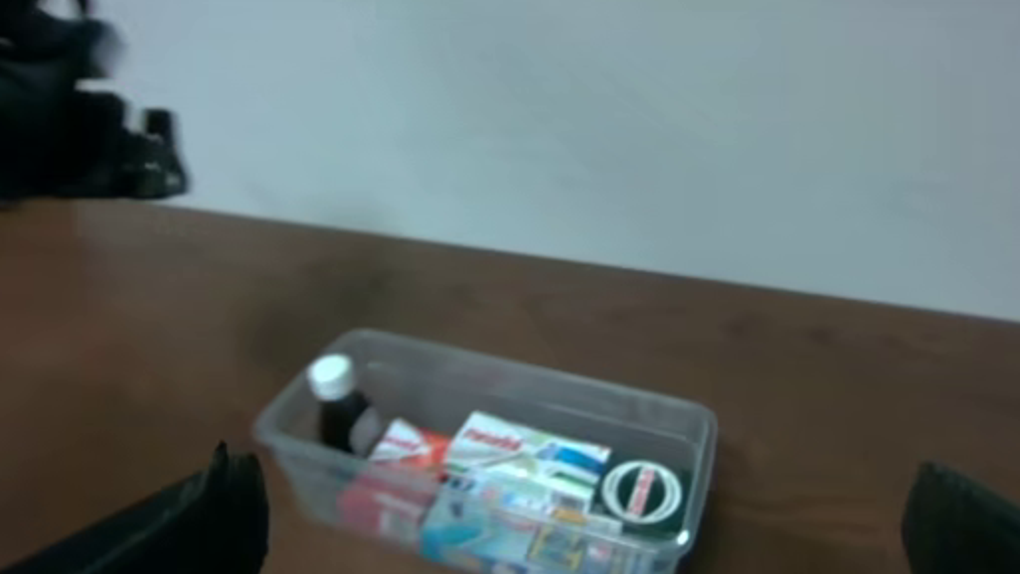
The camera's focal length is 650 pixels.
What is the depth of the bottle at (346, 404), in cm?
47.4
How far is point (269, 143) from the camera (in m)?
0.869
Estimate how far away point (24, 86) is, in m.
0.370
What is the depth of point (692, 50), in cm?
66.5
